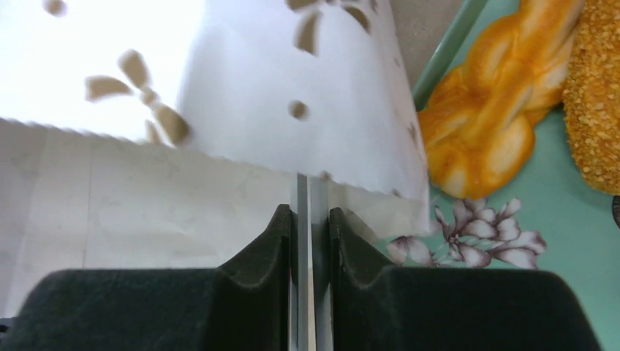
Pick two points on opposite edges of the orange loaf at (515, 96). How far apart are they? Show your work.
True size ≈ 5.6 cm
Edges: (462, 63), (545, 115)
Apparent size = √((545 - 462)² + (115 - 63)²) = 98 px
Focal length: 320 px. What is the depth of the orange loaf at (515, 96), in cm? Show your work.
Depth = focal length · true size / apparent size = 320 · 5.6 / 98 = 18.3 cm
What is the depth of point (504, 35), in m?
0.176
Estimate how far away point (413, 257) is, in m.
0.222
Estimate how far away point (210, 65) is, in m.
0.077
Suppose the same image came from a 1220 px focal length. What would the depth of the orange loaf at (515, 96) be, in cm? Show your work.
Depth = focal length · true size / apparent size = 1220 · 5.6 / 98 = 69.7 cm
